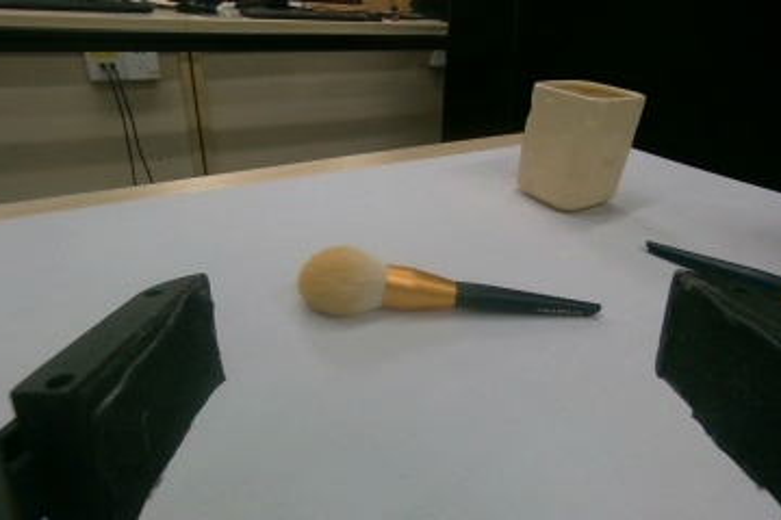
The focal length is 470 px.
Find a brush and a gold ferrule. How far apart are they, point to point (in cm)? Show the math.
Brush: pixel (350, 287), depth: about 28.1 cm
Gold ferrule: pixel (417, 291), depth: about 29.4 cm
Difference across the image: about 4.1 cm
Depth difference = 29.4 - 28.1 = 1.3 cm
Straight-line distance = sqrt(difference across the image^2 + depth difference^2) = sqrt(4.1^2 + 1.3^2) = 4.3 cm
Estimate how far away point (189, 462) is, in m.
0.198
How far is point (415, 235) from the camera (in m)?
0.395
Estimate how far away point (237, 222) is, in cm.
39.4
